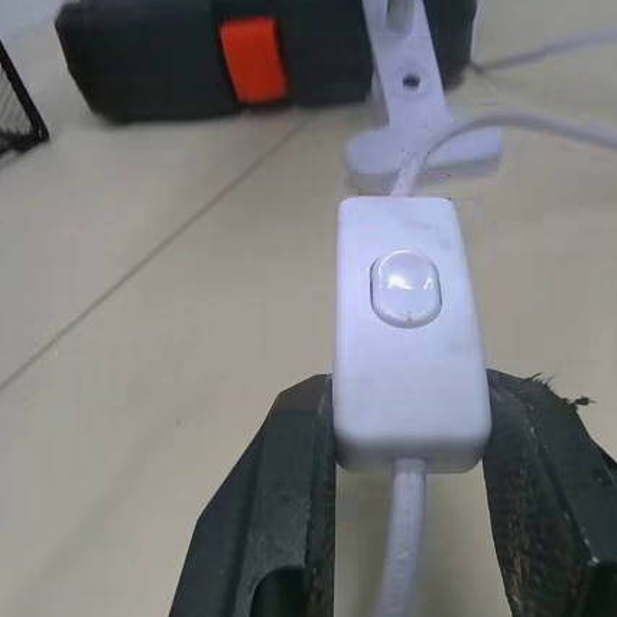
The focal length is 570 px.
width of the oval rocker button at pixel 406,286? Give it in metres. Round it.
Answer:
0.01
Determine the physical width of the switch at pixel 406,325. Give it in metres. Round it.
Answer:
0.02
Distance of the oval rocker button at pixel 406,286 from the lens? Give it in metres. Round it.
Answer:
0.09
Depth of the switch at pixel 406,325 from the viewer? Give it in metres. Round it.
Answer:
0.09
